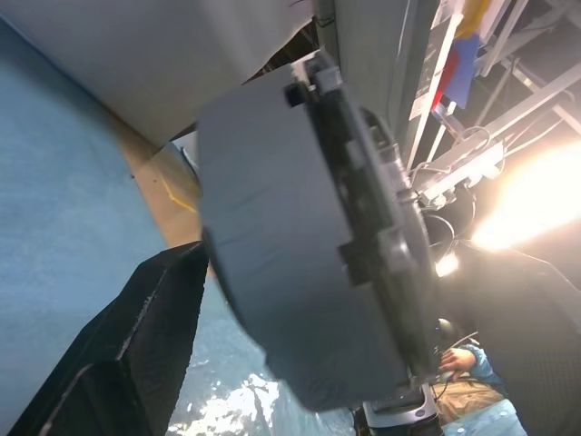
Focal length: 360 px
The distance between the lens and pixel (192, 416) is 27.1 centimetres.
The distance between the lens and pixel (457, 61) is 56.9 centimetres.
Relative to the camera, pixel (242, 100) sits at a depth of 8.5 centimetres.
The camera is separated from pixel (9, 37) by 43.4 centimetres.
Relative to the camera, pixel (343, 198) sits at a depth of 6.6 centimetres.
